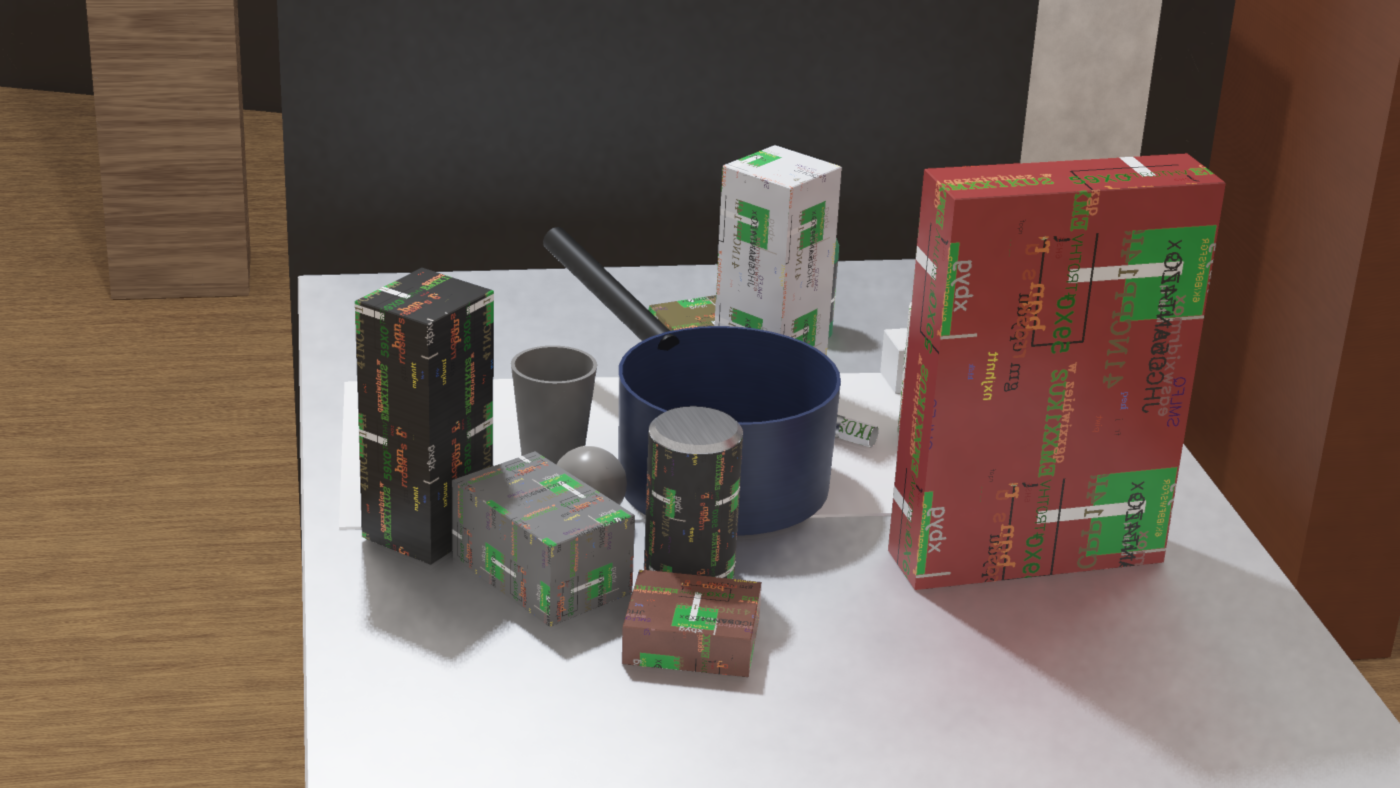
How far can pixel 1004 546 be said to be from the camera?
1575 mm

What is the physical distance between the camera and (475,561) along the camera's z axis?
1.56 metres

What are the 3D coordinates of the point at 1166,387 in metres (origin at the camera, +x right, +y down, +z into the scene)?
(0.332, -0.005, 1.550)

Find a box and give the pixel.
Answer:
[422, 406]

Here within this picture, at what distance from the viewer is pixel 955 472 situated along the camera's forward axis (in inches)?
60.40

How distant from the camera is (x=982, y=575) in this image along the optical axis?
5.189 ft

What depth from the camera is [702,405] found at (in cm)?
175.6

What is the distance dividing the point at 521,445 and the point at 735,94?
592 mm

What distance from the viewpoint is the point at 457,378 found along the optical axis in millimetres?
1531

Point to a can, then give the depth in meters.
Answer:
(693, 492), 1.509 meters

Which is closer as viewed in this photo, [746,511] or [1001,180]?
[1001,180]

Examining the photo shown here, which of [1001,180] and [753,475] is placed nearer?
[1001,180]

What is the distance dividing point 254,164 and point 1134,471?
3167mm

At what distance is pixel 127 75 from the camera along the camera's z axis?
3651 millimetres

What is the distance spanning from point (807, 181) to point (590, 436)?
0.27 m

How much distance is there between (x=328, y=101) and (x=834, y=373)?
0.66 metres

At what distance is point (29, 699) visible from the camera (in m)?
2.75

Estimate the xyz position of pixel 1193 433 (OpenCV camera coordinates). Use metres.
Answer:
(0.729, 0.058, 3.213)

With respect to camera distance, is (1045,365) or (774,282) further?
(774,282)
